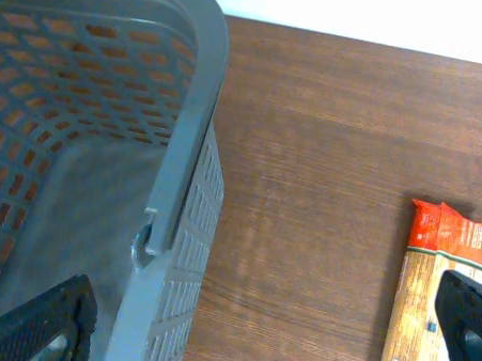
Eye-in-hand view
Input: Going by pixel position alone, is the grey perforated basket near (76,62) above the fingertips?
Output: Yes.
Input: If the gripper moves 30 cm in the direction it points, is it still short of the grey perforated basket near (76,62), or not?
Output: no
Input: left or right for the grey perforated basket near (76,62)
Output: Pretty sure it's left.
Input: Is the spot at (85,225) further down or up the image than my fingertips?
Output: In the image, the spot at (85,225) appears further up.
